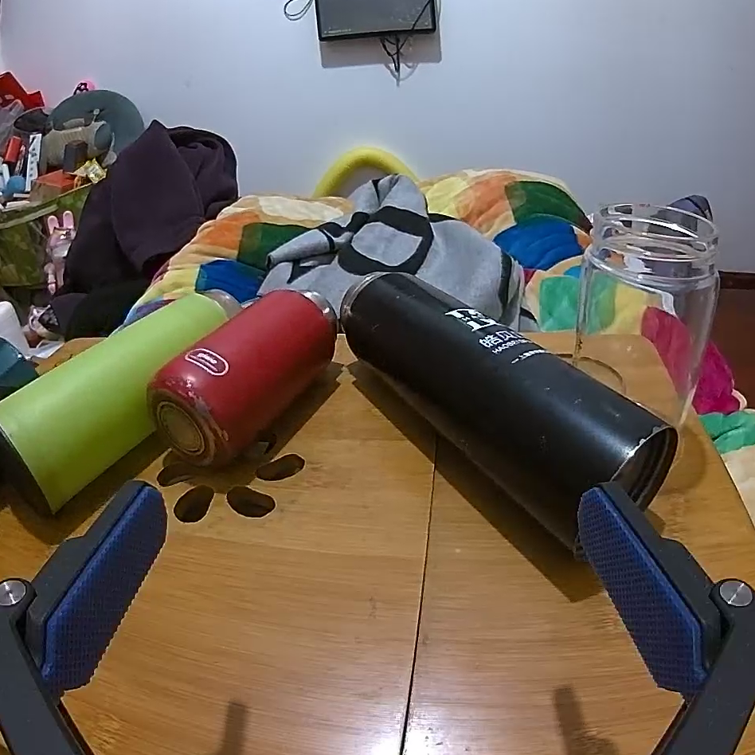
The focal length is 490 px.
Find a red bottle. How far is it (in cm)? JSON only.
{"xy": [213, 398], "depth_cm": 23.4}
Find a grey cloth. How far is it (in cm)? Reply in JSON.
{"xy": [389, 232], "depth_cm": 60.7}
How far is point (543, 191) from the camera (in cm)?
88.2
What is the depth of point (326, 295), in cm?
51.3
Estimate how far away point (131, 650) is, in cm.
15.4
